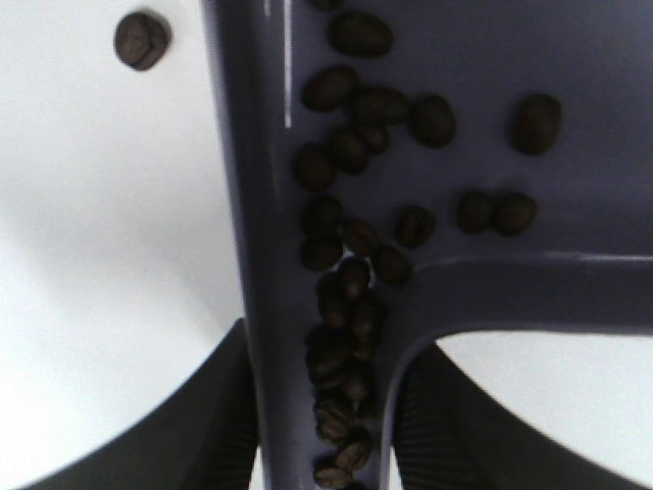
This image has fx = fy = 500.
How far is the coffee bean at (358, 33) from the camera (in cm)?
9.2
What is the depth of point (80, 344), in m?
0.14
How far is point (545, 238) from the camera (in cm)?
11.1
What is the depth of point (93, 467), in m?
0.06
